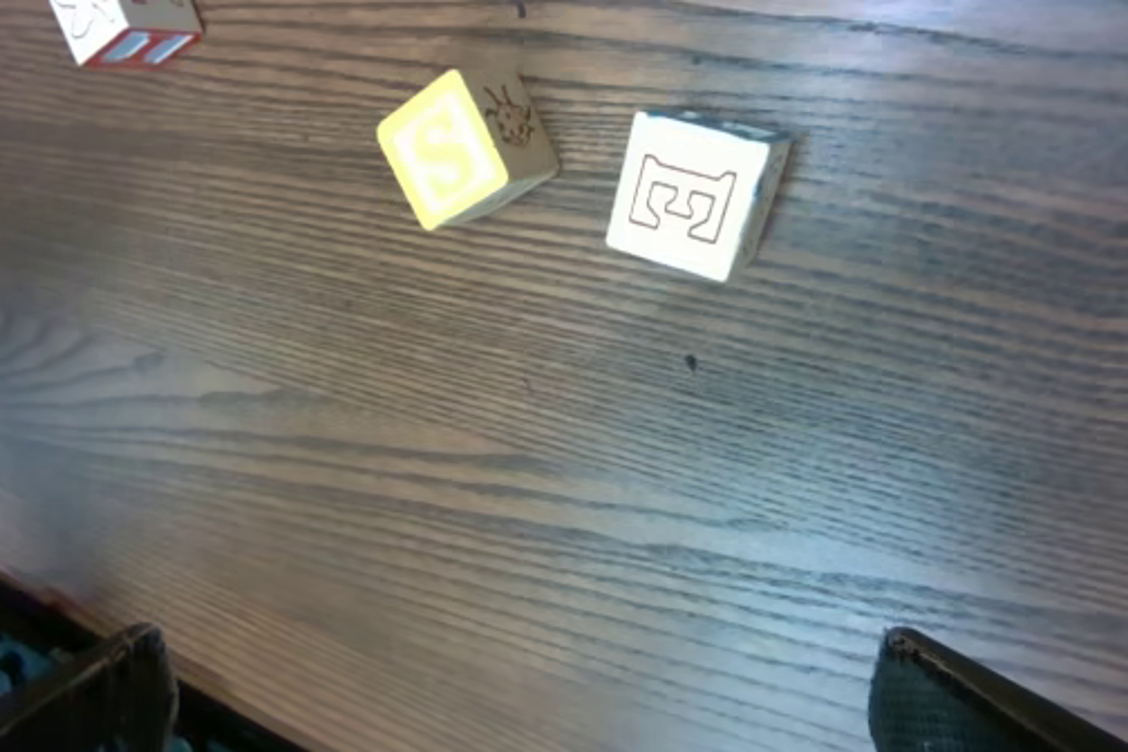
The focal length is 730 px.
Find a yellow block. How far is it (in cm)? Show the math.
Position in the image: (437, 142)
Endpoints: (414, 99), (470, 206)
Apparent size = √((470 − 414)² + (206 − 99)²) = 121 px
True size ≈ 2.9 cm
Distance from the camera = focal length × true size / apparent size = 730 × 2.9 / 121 = 17.5 cm
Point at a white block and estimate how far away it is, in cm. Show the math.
Position in the image: (699, 177)
Endpoints: (679, 266), (714, 120)
Apparent size = √((714 − 679)² + (266 − 120)²) = 150 px
True size ≈ 3.0 cm
Distance from the camera = focal length × true size / apparent size = 730 × 3.0 / 150 = 14.6 cm
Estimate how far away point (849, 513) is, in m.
0.19
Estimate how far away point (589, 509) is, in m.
0.23
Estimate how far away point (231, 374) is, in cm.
29.5
